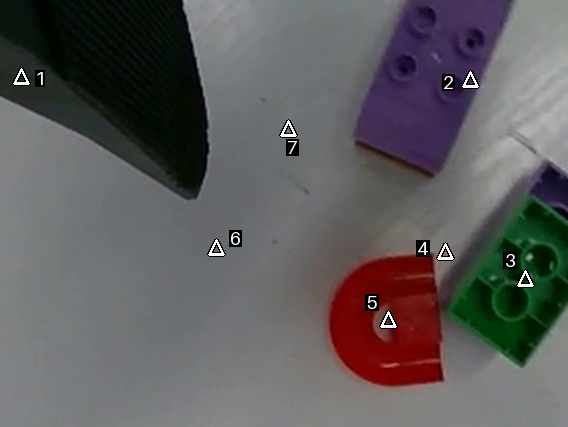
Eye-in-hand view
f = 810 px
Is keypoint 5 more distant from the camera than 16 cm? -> Yes.
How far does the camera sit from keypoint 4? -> Approx. 29.5 cm.
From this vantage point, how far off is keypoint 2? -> Approx. 24.9 cm.
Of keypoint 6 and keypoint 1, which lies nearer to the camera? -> Keypoint 1.
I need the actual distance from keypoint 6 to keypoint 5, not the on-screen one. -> Approx. 6.9 cm.
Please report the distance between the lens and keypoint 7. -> Approx. 30.3 cm.
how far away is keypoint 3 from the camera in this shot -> Approx. 25.6 cm.
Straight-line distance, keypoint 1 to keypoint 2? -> Approx. 17.7 cm.
